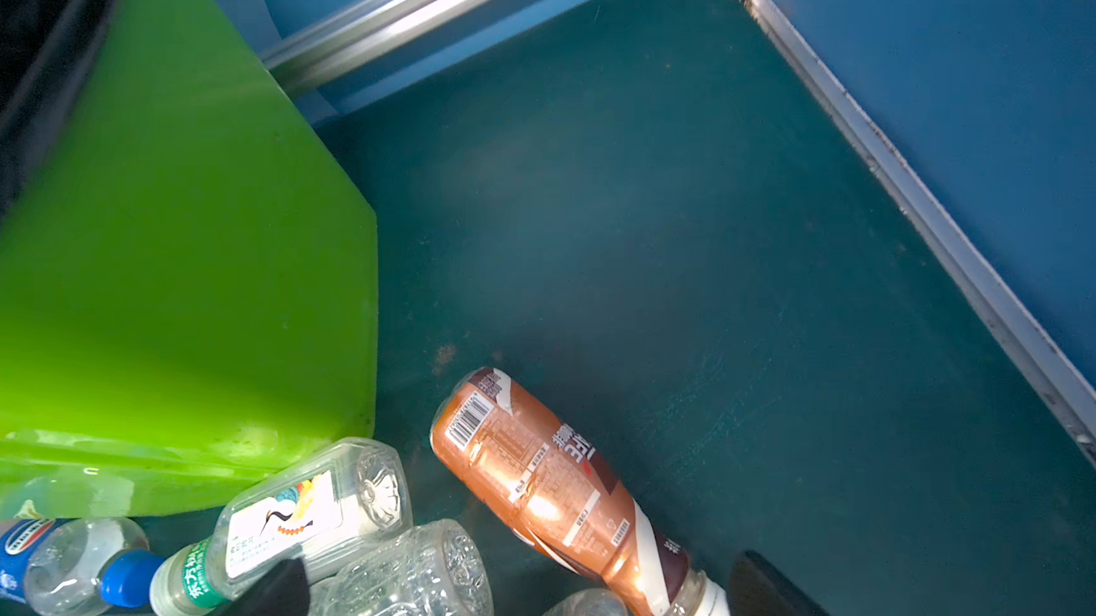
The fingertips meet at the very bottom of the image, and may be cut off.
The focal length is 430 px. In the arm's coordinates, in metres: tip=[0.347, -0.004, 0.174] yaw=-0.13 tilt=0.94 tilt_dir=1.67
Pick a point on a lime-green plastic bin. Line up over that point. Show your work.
Lime-green plastic bin: at (143, 352)
Going straight down, the gripper lands at: (575, 560)
Offset right in the image ≈ -0.138 m
Offset up in the image ≈ 0.068 m
Image right, in the arm's axes = (cos(yaw), sin(yaw)) = (cos(-0.13), sin(-0.13)) = (0.992, -0.130)
Image up, in the arm's axes = (-sin(yaw), cos(yaw)) = (0.130, 0.992)
Move = offset right * image right + offset up * image up = -0.138 * (0.992, -0.130) + 0.068 * (0.130, 0.992) = (-0.128, 0.085) m
Goal = tip + move = (0.347, -0.004) + (-0.128, 0.085) = (0.219, 0.081) m
Distance to move = sqrt((-0.128)^2 + 0.085^2) = 0.154 m
Already lined up (within 0.02 m)? 0.154 >= 0.02, so no
